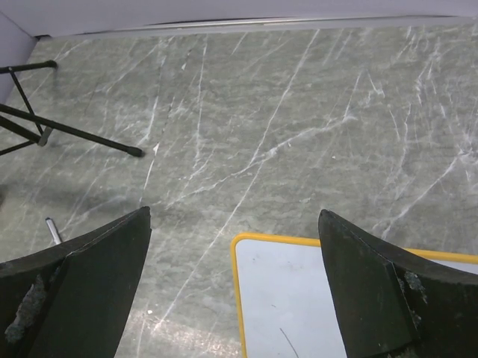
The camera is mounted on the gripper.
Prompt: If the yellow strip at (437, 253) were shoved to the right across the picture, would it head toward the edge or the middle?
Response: The edge.

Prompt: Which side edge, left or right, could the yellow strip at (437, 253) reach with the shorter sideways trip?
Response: Right.

